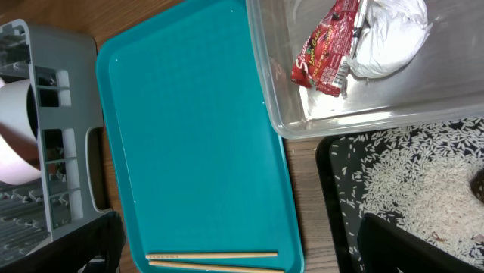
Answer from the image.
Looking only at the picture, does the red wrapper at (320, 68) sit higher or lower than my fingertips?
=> Higher
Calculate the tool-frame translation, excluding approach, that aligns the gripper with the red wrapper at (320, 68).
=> 0.088 m right, then 0.026 m up
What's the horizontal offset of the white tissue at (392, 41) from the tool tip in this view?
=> 0.139 m right
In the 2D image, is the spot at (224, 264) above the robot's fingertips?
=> No
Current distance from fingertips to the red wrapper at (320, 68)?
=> Roughly 0.225 m
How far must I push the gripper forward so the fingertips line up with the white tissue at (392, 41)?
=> Roughly 0.169 m
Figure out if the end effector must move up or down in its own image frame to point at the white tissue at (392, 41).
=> Up
